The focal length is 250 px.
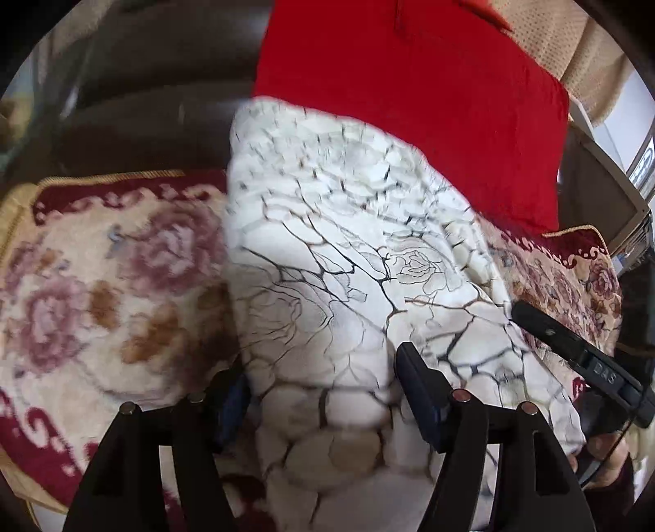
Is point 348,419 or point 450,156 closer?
point 348,419

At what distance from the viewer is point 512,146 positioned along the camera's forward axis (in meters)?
0.420

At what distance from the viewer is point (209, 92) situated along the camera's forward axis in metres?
0.288

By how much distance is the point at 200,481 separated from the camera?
1.59 inches

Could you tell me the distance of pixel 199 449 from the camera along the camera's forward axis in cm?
5.1

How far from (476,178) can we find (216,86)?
0.540 meters

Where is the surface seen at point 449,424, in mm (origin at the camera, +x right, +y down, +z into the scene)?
(38, 45, 62)

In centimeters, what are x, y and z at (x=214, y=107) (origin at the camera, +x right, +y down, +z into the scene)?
(-17.7, -27.5, 29.7)

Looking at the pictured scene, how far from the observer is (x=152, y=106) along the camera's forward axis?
0.269 metres

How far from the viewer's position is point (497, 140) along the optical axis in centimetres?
41.0

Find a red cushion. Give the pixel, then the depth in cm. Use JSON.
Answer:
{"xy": [409, 102], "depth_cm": 35.9}

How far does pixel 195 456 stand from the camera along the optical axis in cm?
4.8

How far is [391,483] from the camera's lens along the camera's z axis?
0.217 ft

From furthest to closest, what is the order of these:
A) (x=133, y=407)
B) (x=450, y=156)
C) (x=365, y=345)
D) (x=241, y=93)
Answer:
1. (x=450, y=156)
2. (x=241, y=93)
3. (x=365, y=345)
4. (x=133, y=407)

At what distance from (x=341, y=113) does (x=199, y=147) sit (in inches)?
9.31

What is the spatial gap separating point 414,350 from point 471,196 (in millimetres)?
499

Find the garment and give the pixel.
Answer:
(348, 253)

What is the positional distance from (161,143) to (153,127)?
1.49 inches

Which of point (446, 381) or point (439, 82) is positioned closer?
point (446, 381)
